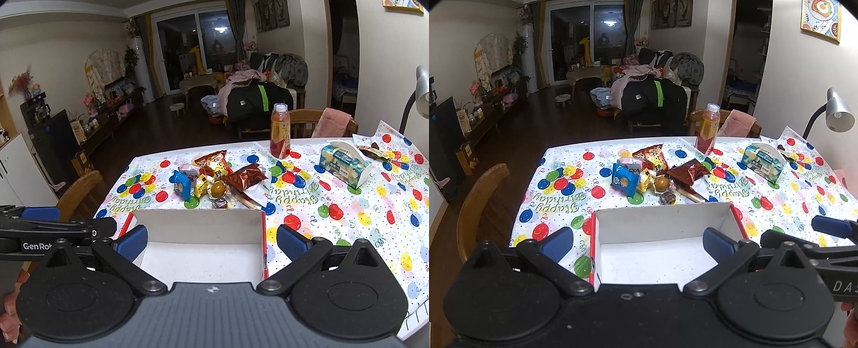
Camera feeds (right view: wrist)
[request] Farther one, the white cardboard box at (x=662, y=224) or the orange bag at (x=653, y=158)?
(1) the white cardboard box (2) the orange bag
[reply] 2
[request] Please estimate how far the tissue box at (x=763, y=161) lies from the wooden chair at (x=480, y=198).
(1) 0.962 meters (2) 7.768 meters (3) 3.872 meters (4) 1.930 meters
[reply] 1
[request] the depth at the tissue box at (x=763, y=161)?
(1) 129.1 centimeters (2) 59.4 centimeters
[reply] 2
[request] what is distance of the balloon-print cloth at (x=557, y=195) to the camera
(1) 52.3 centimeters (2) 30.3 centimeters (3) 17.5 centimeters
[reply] 1
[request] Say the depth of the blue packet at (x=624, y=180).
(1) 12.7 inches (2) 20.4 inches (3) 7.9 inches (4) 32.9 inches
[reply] 2
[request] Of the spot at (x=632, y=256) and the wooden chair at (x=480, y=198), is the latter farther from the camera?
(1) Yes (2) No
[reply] 1
